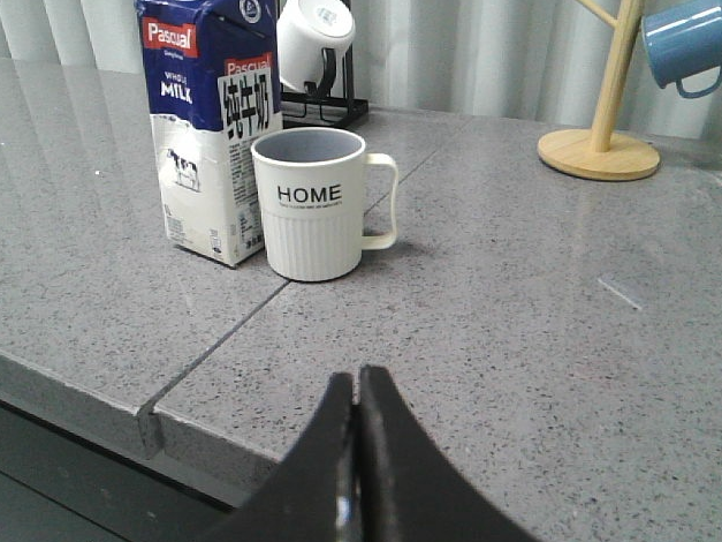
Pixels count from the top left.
The z-distance from the camera to point [39, 125] is seventy-eight centimetres.
The camera's distance to point [311, 449] comes out to eight centimetres.
Measured from the camera, point [538, 352] is thirty-six centimetres away.
